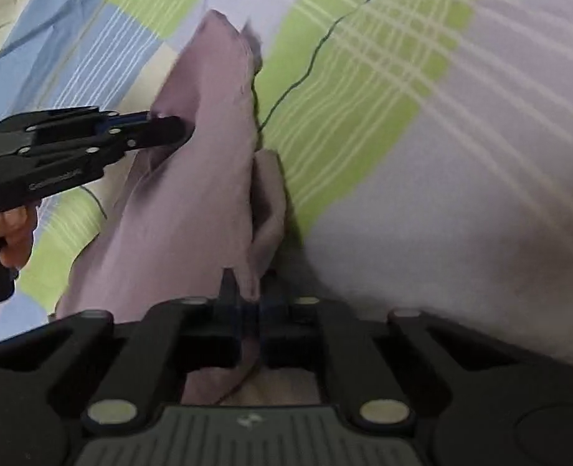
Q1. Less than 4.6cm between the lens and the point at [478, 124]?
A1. no

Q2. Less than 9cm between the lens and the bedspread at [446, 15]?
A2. no

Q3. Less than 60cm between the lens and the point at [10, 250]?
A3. yes

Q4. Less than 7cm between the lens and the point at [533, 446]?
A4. yes

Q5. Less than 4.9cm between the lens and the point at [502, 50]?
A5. no

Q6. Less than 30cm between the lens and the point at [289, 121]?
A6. yes

